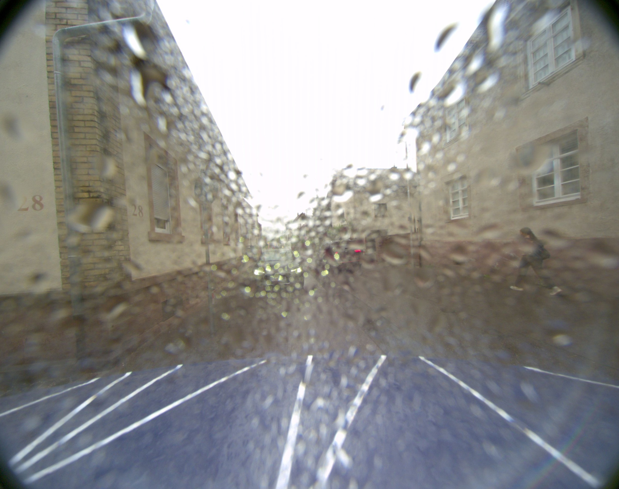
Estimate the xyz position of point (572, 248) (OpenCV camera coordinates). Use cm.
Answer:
(571, 4, 474)

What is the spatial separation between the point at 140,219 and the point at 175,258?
1439 mm

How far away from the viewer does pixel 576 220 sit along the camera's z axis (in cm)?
468

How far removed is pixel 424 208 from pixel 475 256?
3371mm

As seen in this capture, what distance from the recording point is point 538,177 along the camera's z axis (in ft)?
18.2

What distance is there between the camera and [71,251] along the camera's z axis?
282cm

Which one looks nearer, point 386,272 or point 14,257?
point 14,257

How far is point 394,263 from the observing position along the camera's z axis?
1257 centimetres

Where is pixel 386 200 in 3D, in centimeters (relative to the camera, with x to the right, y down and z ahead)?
(735, -447, 2111)

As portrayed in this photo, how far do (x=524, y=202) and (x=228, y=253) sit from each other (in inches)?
427

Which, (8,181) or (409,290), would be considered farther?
(409,290)

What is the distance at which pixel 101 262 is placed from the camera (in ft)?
9.72

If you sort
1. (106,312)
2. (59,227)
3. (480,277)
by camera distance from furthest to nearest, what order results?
(480,277) → (106,312) → (59,227)

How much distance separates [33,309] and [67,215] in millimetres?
1223

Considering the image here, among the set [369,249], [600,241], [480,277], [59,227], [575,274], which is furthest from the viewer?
[369,249]

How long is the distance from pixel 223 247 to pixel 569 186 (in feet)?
36.8

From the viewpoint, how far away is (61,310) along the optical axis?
276 cm

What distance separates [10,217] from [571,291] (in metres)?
9.94

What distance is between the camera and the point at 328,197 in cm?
2743

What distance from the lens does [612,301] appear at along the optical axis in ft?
13.9

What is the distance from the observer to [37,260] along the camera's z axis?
280cm

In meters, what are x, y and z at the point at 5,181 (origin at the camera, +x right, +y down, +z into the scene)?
(-3.86, -0.83, 2.75)

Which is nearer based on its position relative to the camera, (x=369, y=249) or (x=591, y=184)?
(x=591, y=184)
